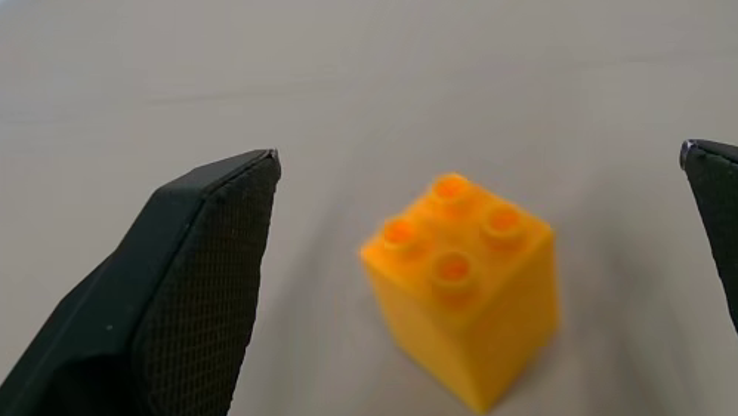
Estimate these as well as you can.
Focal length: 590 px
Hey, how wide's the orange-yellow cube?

around 5.0 centimeters

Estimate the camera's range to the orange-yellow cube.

around 13.1 centimeters

